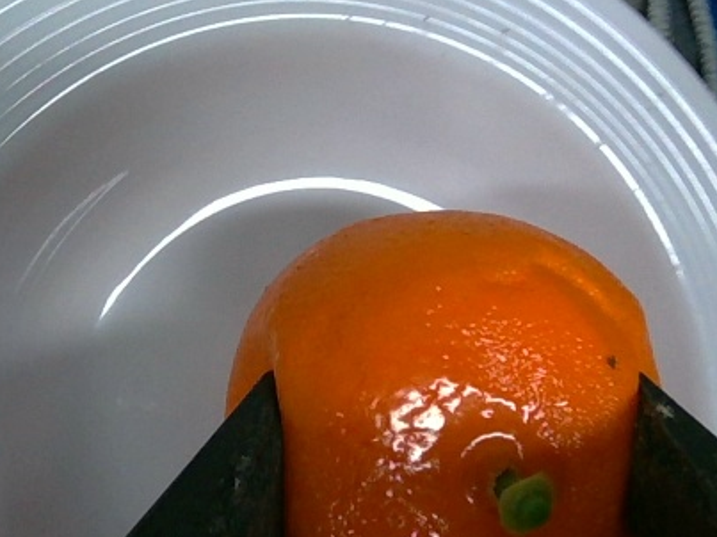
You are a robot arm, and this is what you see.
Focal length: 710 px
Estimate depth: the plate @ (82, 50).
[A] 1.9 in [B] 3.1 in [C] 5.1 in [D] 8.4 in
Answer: C
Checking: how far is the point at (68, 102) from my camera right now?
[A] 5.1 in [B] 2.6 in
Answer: A
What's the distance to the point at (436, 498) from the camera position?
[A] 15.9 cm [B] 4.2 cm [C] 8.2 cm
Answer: C
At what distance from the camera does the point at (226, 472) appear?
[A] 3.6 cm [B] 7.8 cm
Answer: B
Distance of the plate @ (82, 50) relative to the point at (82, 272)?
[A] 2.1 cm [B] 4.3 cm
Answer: B
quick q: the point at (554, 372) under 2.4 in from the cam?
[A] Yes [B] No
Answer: B
